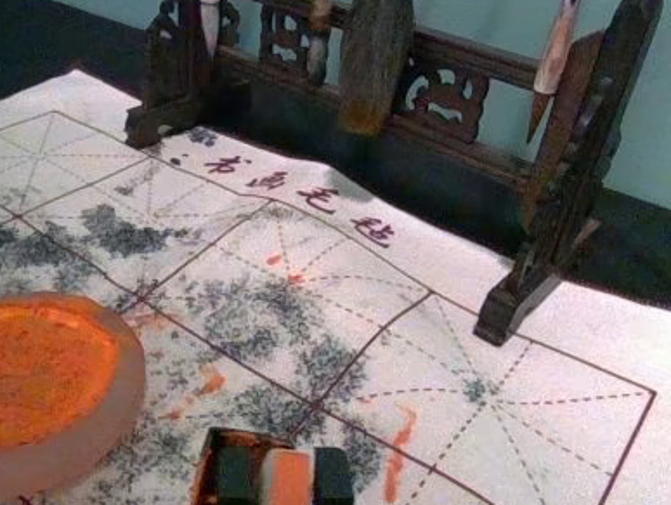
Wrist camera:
Is the point at (234, 2) more distant from the camera than 600mm? Reply YES or NO. Answer: NO
Is the block at pixel (283, 495) more distant from the camera than 300mm? Reply YES or NO. Answer: NO
Is the point at (179, 40) more distant from the camera than 320mm? Reply YES or NO. Answer: YES
Is the point at (193, 39) more distant from the camera than 980mm? Reply YES or NO. Answer: NO
Is the point at (297, 153) more distant from the camera than 200mm? Reply YES or NO. Answer: YES
